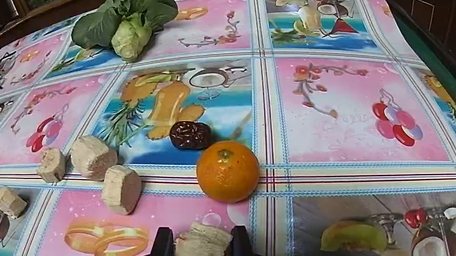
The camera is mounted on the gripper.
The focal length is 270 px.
### Would you mind estimating how wide the orange @ (228, 169) is?
(a) 3.0 centimeters (b) 6.2 centimeters
a

### Please tell me whether the orange @ (228, 169) or the leafy vegetable @ (137, 9) is farther from the camera.
(a) the orange (b) the leafy vegetable
b

